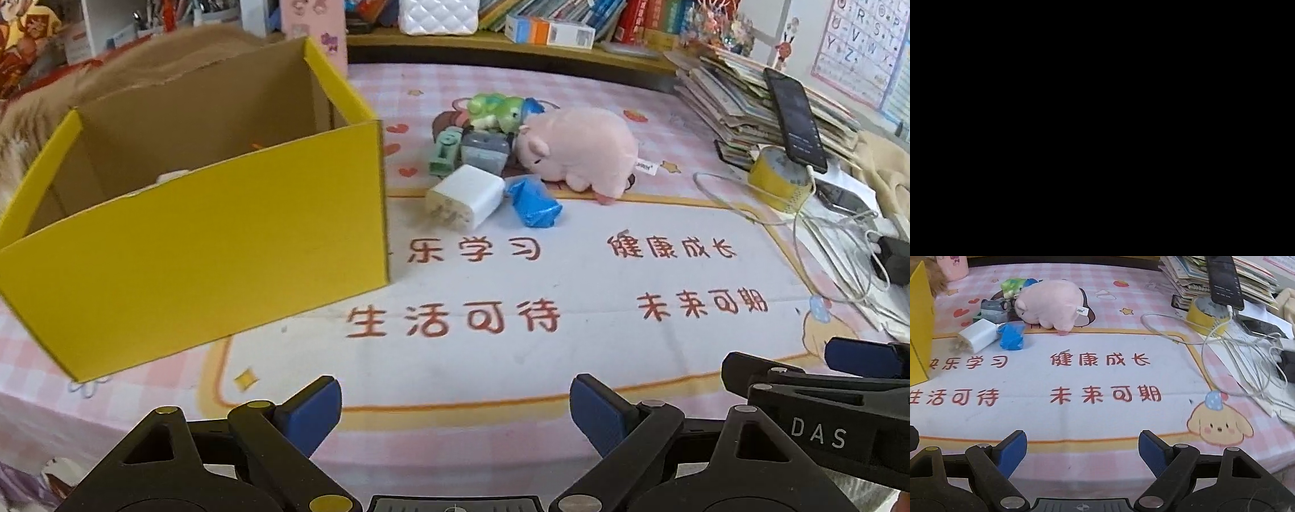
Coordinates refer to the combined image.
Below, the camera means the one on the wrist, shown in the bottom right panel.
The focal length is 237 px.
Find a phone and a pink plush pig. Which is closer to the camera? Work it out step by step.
Phone: at (1224, 279), depth ~ 38.1 cm
Pink plush pig: at (1048, 306), depth ~ 32.2 cm
Compare the depths: 32.2 < 38.1
Closer: pink plush pig
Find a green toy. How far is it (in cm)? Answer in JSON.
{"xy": [1014, 285], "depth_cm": 38.9}
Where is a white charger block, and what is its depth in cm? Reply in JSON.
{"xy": [979, 334], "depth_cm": 30.7}
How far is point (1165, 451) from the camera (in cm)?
9.5
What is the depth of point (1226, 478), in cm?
6.1
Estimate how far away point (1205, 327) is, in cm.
37.7
